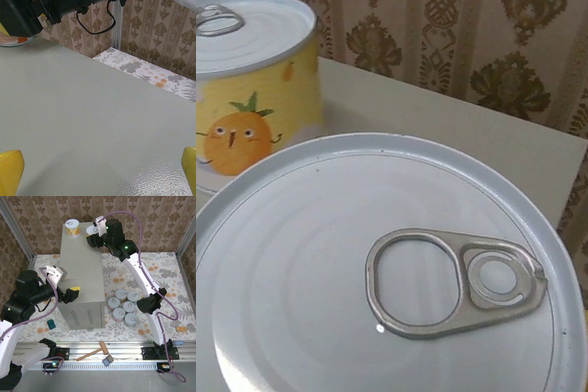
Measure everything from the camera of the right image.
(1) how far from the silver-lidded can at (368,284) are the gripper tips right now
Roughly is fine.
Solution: 0.03 meters
